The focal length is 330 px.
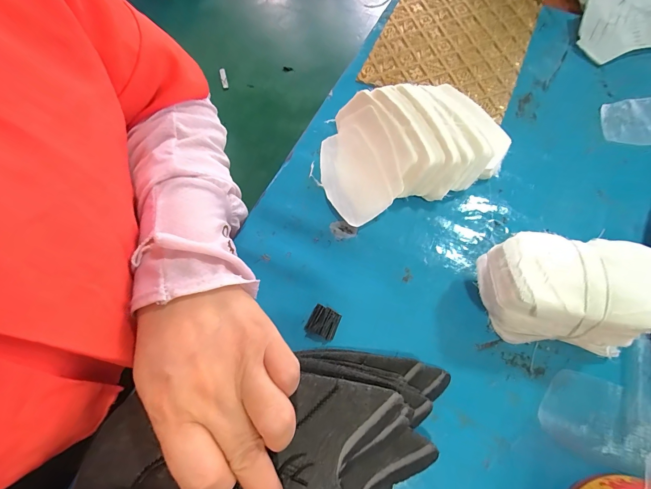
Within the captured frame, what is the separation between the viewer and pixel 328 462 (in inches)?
7.77

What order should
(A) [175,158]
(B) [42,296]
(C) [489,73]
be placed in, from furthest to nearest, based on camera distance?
(C) [489,73]
(A) [175,158]
(B) [42,296]

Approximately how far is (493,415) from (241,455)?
0.175 metres

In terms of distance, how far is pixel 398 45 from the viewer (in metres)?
0.348

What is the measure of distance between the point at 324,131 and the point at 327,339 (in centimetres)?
19.6

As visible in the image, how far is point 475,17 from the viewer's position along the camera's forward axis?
35.3cm

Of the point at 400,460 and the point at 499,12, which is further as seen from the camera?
the point at 499,12

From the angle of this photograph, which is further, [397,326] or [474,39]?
[474,39]

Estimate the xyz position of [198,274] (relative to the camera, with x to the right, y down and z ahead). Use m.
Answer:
(-0.077, 0.018, 0.197)

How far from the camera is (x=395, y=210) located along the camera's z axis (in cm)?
28.9

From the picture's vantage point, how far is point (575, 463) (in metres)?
0.216

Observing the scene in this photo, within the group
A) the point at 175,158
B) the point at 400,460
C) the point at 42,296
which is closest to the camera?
the point at 42,296

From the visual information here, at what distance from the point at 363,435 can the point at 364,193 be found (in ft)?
0.597

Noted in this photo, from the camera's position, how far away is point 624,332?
197 mm

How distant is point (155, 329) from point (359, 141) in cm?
22.0

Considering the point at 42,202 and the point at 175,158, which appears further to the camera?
the point at 175,158

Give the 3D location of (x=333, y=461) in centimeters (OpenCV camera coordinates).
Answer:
(0.5, 13.1, 19.7)

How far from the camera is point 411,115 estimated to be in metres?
0.268

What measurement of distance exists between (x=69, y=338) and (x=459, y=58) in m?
0.397

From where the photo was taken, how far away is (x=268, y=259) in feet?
0.905

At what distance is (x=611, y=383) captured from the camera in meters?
0.232

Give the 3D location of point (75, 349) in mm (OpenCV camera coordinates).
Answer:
(-122, 51, 158)

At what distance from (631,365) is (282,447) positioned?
0.821 ft
